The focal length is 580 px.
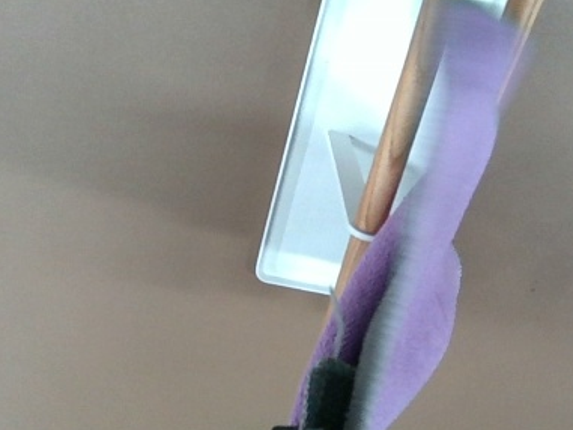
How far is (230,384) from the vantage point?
1.604 ft

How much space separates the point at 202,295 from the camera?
17.64 inches

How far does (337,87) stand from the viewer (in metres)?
0.369

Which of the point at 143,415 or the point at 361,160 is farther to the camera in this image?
the point at 143,415

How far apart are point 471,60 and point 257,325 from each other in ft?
1.022

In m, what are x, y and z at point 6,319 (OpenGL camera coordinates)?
(-0.214, -0.081, -0.459)

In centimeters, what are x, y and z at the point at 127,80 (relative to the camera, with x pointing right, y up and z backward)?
(-9.7, 8.2, -37.4)

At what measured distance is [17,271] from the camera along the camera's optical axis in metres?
0.439

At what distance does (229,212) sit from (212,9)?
0.435ft

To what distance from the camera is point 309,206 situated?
40.8cm

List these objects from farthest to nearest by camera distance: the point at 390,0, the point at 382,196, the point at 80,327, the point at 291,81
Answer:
the point at 80,327 → the point at 291,81 → the point at 390,0 → the point at 382,196

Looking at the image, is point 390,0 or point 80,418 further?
point 80,418

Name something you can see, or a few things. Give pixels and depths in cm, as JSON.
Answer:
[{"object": "rods", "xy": [399, 122], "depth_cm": 25.1}, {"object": "base plate", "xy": [324, 122], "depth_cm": 38.0}, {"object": "towel", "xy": [414, 301], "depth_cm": 16.4}]

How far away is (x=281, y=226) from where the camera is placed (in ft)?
1.364

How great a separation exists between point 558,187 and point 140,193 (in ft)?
0.960

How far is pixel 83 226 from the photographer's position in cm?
42.1

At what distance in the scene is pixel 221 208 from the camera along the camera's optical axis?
1.358 feet

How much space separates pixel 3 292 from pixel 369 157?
0.947ft
